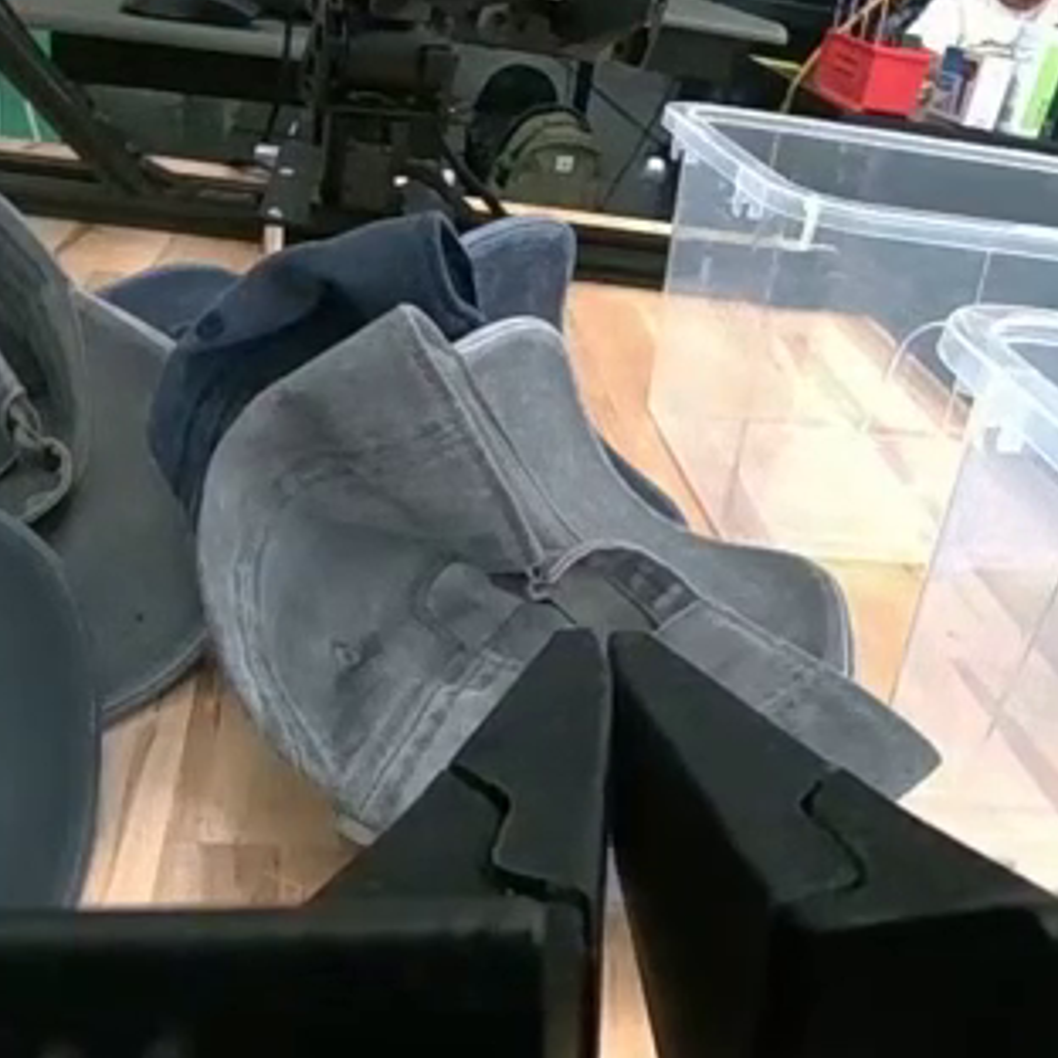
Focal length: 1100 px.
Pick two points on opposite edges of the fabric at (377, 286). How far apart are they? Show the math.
Actual span ~ 13.6 cm
Edge pixels: (156, 397), (514, 218)
Apparent span = sqrt((514 - 156)**2 + (397 - 218)**2) = 400 px
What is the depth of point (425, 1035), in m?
0.035
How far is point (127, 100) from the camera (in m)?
1.046
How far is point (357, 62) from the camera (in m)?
0.658
